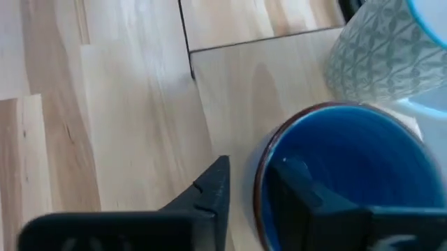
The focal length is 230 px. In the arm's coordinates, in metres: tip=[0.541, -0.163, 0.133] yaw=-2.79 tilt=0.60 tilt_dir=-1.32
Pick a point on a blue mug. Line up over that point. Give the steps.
Blue mug: pixel (343, 174)
Where the gripper would land: (229, 173)
Gap right in the picture ~ 0.059 m
Gap up in the picture ~ -0.004 m
Picture right, in the arm's axes = (cos(yaw), sin(yaw)) = (cos(-2.79), sin(-2.79)) = (-0.939, -0.344)
Picture up, in the arm's axes = (-sin(yaw), cos(yaw)) = (0.344, -0.939)
Move = gap right * picture right + gap up * picture up = 0.059 * (-0.939, -0.344) + (-0.004) * (0.344, -0.939) = (-0.057, -0.017) m
Goal = tip + move = (0.541, -0.163) + (-0.057, -0.017) = (0.484, -0.180) m
Distance to move = sqrt((-0.057)**2 + (-0.017)**2) = 0.059 m
Lined up already (within 0.02 m)? 0.059 >= 0.02, so no
